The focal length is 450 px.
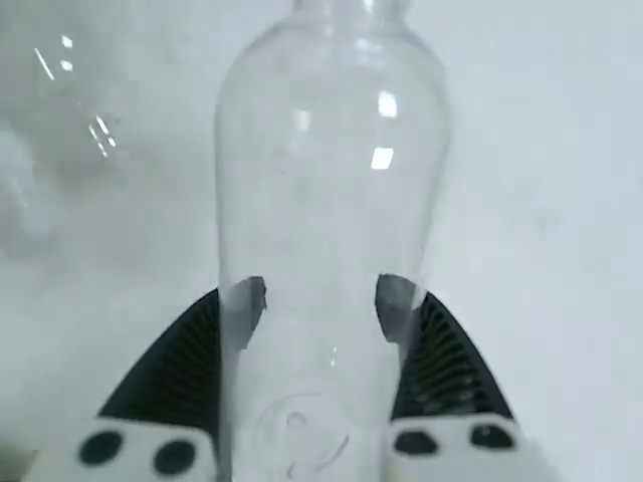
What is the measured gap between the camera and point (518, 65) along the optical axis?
237mm

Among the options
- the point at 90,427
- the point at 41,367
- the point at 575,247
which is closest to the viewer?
the point at 90,427

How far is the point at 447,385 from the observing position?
9.3 centimetres

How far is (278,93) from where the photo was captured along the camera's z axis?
0.207m

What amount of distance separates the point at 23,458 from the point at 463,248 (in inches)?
8.73

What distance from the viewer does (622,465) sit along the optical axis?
10.71 inches

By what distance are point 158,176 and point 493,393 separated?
6.35 inches

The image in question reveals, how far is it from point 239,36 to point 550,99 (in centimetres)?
16.3

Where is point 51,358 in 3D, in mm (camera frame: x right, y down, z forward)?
(-117, 49, 190)

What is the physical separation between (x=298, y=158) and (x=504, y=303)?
13.4 centimetres

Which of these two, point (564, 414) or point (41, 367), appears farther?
point (564, 414)

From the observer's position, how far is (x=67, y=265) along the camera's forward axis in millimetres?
189

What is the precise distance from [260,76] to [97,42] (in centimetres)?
6.7

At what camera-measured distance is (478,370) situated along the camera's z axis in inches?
3.78

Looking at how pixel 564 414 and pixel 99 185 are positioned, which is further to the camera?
pixel 564 414

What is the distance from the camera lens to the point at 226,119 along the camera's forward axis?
206 millimetres

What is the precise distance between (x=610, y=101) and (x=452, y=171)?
10.5 cm

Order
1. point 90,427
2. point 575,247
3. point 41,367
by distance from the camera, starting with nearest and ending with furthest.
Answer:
point 90,427 → point 41,367 → point 575,247

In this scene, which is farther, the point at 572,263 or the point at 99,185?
the point at 572,263

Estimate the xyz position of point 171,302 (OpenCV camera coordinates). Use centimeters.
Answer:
(-7.0, 2.7, 20.0)

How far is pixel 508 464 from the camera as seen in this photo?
2.81 inches

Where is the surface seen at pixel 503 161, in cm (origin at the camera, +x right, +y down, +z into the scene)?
(9.1, -4.2, 23.8)

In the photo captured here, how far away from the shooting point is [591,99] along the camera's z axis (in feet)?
0.818
